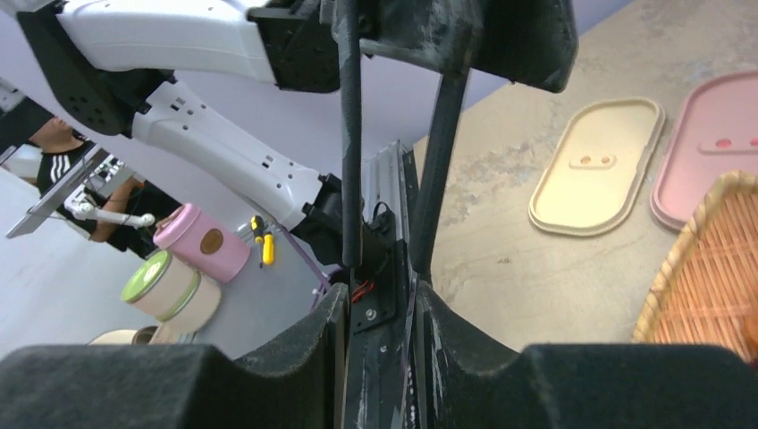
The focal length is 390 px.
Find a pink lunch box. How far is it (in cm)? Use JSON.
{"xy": [190, 234], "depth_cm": 74.9}
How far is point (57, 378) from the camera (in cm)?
3.2
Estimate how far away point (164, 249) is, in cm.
74.7
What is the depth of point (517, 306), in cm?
38.3
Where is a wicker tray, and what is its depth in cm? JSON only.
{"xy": [701, 299], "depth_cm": 26.6}
